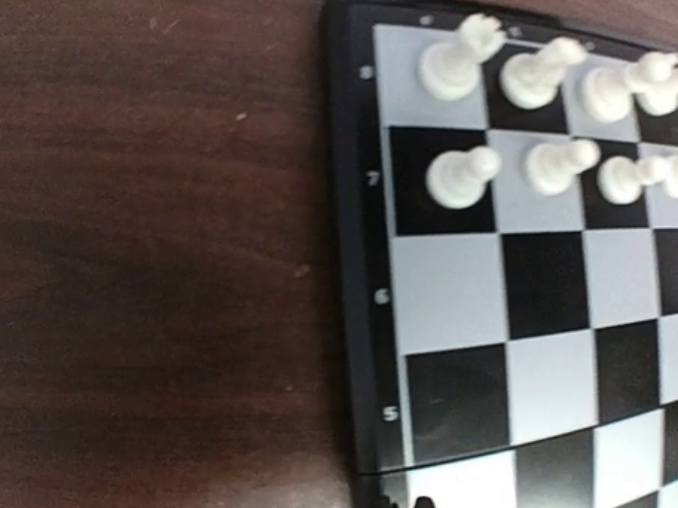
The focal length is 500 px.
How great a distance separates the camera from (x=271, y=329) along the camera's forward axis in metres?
0.141

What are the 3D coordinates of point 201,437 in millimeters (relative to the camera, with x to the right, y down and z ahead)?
(-40, 52, 135)

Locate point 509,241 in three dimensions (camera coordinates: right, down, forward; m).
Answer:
(0.050, -0.004, 0.141)

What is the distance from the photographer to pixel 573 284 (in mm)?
143

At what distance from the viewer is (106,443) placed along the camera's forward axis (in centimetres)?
12.9

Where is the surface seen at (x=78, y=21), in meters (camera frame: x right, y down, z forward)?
(-0.088, -0.076, 0.140)

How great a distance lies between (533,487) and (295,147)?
127 mm

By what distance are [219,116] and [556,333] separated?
0.399 ft

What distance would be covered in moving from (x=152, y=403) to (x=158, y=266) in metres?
0.039

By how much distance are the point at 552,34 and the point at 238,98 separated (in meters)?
0.111

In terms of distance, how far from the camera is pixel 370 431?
0.425 ft

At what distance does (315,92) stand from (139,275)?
7.6 centimetres

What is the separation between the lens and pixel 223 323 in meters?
0.139

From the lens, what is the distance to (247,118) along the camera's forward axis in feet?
0.480

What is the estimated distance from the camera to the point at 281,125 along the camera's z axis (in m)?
0.148

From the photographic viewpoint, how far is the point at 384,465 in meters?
0.128

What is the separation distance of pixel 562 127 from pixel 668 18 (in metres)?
0.117

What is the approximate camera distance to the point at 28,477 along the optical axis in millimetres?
123
